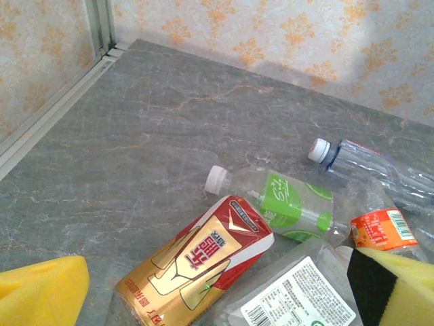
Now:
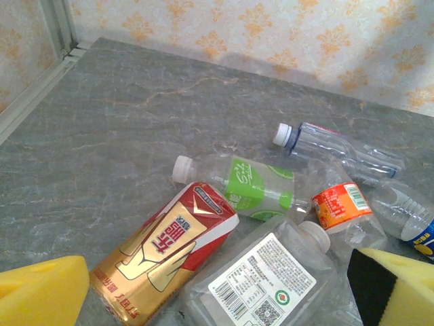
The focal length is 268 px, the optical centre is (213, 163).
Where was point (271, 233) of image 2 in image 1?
[308, 257]
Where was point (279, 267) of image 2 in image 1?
[315, 295]
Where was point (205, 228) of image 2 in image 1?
[240, 246]
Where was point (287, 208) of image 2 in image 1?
[325, 230]
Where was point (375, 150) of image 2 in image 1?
[420, 174]
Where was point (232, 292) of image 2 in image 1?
[266, 318]
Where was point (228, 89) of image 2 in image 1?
[263, 99]
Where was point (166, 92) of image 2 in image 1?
[200, 98]
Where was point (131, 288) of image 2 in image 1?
[162, 304]
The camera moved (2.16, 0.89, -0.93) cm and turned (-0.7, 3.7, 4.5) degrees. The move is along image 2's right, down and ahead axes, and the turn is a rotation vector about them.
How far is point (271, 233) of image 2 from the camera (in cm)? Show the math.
In image 1: (308, 257)
Lens distortion: small
With the camera's turn undone = (308, 257) rotated by (0.7, -3.7, -4.5) degrees = (295, 245)
Shift in x = 295 - 271 = 24 px
Pixels from centre = 295 - 213 = 82 px
Depth = (focal length * move right - pixels from centre * move ahead) / shift = (268 * 2.16 - 82 * (-0.93)) / 24 = (578.88 - (-76.26)) / 24 = 655.14 / 24 = 27.3 cm
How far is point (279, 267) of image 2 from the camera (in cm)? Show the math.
In image 1: (315, 295)
Lens distortion: small
With the camera's turn undone = (315, 295) rotated by (0.7, -3.7, -4.5) degrees = (305, 280)
Shift in x = 305 - 279 = 26 px
Pixels from centre = 305 - 213 = 92 px
Depth = (focal length * move right - pixels from centre * move ahead) / shift = (268 * 2.16 - 92 * (-0.93)) / 26 = (578.88 - (-85.56)) / 26 = 664.44 / 26 = 25.6 cm
